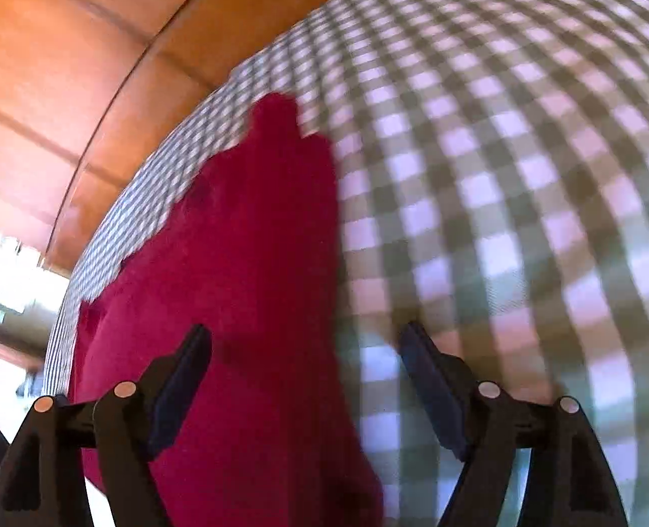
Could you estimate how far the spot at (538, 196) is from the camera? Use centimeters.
10.7 cm
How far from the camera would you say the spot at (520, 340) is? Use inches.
3.7 in
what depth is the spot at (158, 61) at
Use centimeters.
41.4 cm
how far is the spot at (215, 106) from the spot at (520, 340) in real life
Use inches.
18.0 in
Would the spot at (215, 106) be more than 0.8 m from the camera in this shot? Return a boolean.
False
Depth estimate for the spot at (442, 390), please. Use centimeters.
8.3 cm
